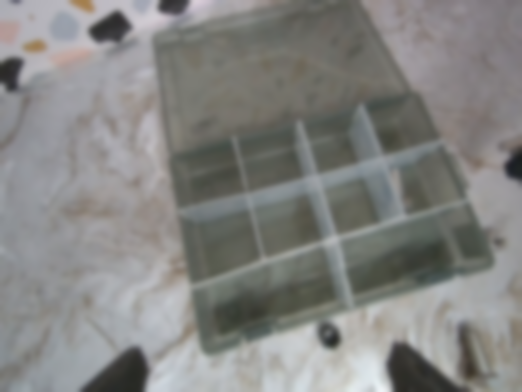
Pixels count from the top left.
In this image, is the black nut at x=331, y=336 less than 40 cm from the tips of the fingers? yes
